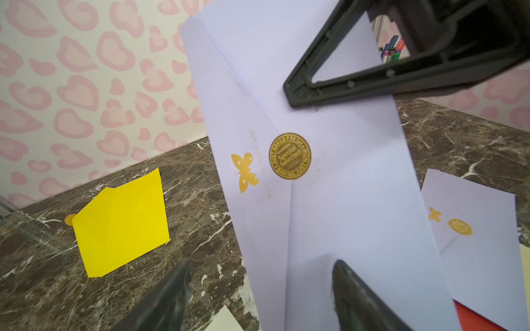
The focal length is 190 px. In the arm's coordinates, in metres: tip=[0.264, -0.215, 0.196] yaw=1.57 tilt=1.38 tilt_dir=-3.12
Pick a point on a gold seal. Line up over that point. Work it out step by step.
Gold seal: pixel (289, 152)
Going straight down, the gripper lands at: (264, 295)
Gap right in the image ≈ 0.022 m
Gap up in the image ≈ 0.044 m
Image right, in the arm's axes = (cos(yaw), sin(yaw)) = (cos(1.57), sin(1.57)) = (0.001, 1.000)
Image up, in the arm's axes = (-sin(yaw), cos(yaw)) = (-1.000, 0.001)
Move = gap right × image right + gap up × image up = 0.022 × (0.001, 1.000) + 0.044 × (-1.000, 0.001) = (-0.044, 0.022) m
Target = tip + move = (0.264, -0.215) + (-0.044, 0.022) = (0.220, -0.193) m
Distance to move = √((-0.044)² + 0.022²) = 0.049 m
Already lined up (within 0.02 m)? 0.049 ≥ 0.02, so no
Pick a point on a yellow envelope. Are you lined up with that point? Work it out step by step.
Yellow envelope: pixel (120, 225)
Going straight down, the gripper lands at: (264, 295)
Gap right in the image ≈ -0.291 m
Gap up in the image ≈ 0.175 m
Image right, in the arm's axes = (cos(yaw), sin(yaw)) = (cos(1.57), sin(1.57)) = (0.001, 1.000)
Image up, in the arm's axes = (-sin(yaw), cos(yaw)) = (-1.000, 0.001)
Move = gap right × image right + gap up × image up = -0.291 × (0.001, 1.000) + 0.175 × (-1.000, 0.001) = (-0.175, -0.291) m
Target = tip + move = (0.264, -0.215) + (-0.175, -0.291) = (0.089, -0.506) m
Distance to move = √((-0.175)² + (-0.291)²) = 0.340 m
Lined up (within 0.02 m)? 0.340 ≥ 0.02, so no
